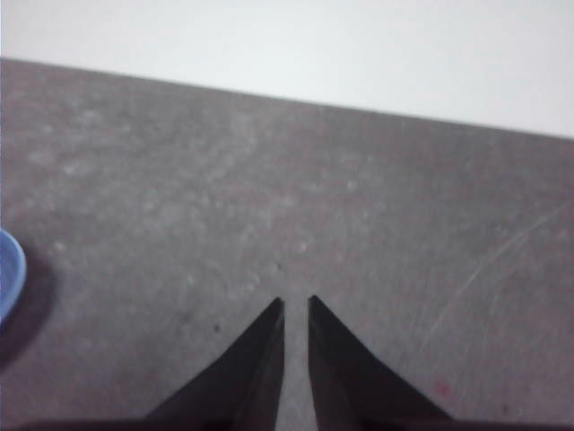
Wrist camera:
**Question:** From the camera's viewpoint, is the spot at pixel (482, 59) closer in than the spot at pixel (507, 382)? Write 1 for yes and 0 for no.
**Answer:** 0

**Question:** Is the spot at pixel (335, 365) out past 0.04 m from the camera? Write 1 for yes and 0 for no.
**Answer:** 1

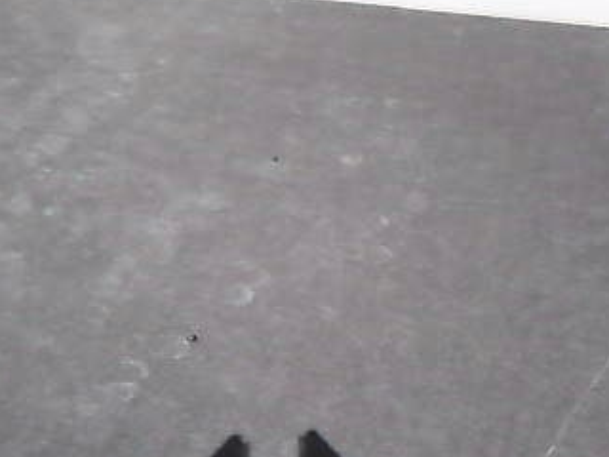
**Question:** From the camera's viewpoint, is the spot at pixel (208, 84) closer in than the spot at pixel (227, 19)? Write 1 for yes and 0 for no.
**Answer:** 1

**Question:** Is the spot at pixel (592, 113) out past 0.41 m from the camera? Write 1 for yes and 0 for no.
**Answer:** 1

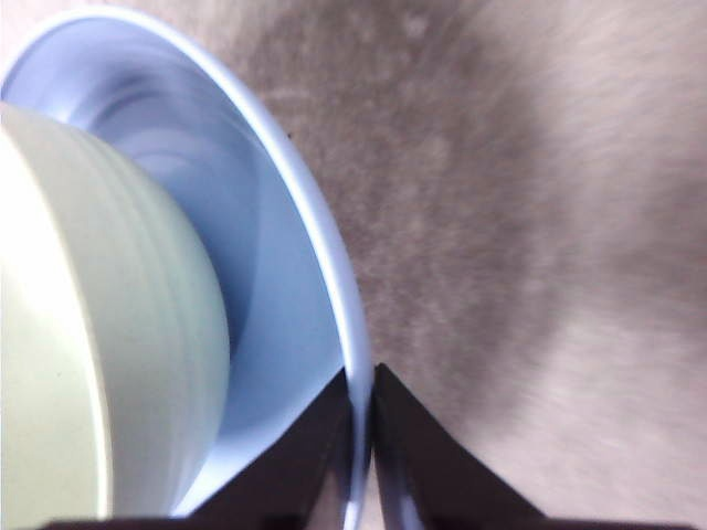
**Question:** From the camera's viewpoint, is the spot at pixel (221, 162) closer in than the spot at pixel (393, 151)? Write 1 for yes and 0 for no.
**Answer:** 1

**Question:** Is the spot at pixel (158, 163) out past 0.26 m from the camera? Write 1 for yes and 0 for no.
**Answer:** 0

